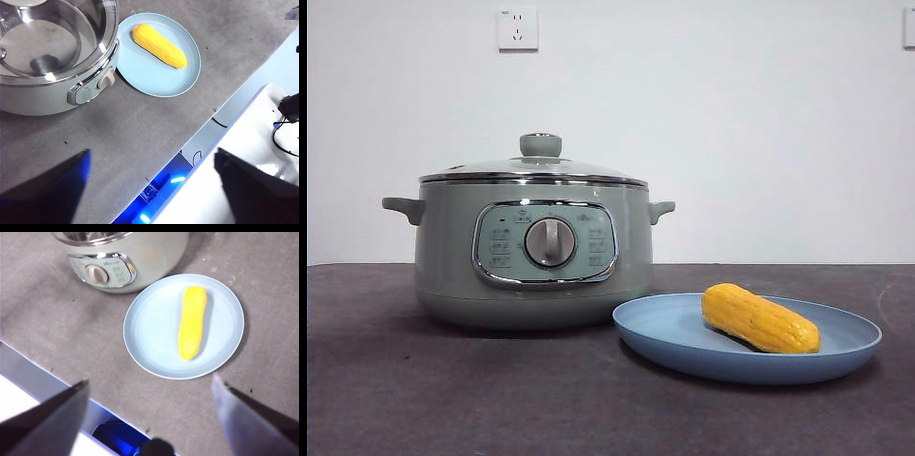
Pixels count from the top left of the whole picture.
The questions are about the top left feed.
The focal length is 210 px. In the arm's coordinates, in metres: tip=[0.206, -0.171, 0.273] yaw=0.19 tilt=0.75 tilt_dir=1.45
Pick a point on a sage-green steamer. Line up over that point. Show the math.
Sage-green steamer: at (42, 98)
Spot straight below the gripper: (112, 176)
Offset right in the picture ≈ -0.107 m
Offset up in the picture ≈ 0.095 m
Picture right, in the arm's axes = (cos(yaw), sin(yaw)) = (cos(0.19), sin(0.19)) = (0.982, 0.189)
Picture up, in the arm's axes = (-sin(yaw), cos(yaw)) = (-0.189, 0.982)
Move = offset right × picture right + offset up × picture up = -0.107 × (0.982, 0.189) + 0.095 × (-0.189, 0.982) = (-0.123, 0.073) m
Goal = tip + move = (0.206, -0.171) + (-0.123, 0.073) = (0.083, -0.098) m
Distance to move = √((-0.123)² + 0.073²) = 0.143 m
Lined up before moving (within 0.02 m)? 0.143 ≥ 0.02, so no
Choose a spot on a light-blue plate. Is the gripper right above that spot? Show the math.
Light-blue plate: at (149, 77)
Spot straight below the gripper: (112, 176)
Offset right in the picture ≈ 0.066 m
Offset up in the picture ≈ 0.203 m
Picture right, in the arm's axes = (cos(yaw), sin(yaw)) = (cos(0.19), sin(0.19)) = (0.982, 0.189)
Picture up, in the arm's axes = (-sin(yaw), cos(yaw)) = (-0.189, 0.982)
Move = offset right × picture right + offset up × picture up = 0.066 × (0.982, 0.189) + 0.203 × (-0.189, 0.982) = (0.026, 0.212) m
Goal = tip + move = (0.206, -0.171) + (0.026, 0.212) = (0.232, 0.041) m
Distance to move = √(0.026² + 0.212²) = 0.214 m
Lined up (within 0.02 m)? 0.214 ≥ 0.02, so no
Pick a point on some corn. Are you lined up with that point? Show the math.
Corn: at (159, 45)
Spot straight below the gripper: (112, 176)
Offset right in the picture ≈ 0.080 m
Offset up in the picture ≈ 0.266 m
Picture right, in the arm's axes = (cos(yaw), sin(yaw)) = (cos(0.19), sin(0.19)) = (0.982, 0.189)
Picture up, in the arm's axes = (-sin(yaw), cos(yaw)) = (-0.189, 0.982)
Move = offset right × picture right + offset up × picture up = 0.080 × (0.982, 0.189) + 0.266 × (-0.189, 0.982) = (0.028, 0.276) m
Goal = tip + move = (0.206, -0.171) + (0.028, 0.276) = (0.234, 0.105) m
Distance to move = √(0.028² + 0.276²) = 0.277 m
Lined up (within 0.02 m)? 0.277 ≥ 0.02, so no
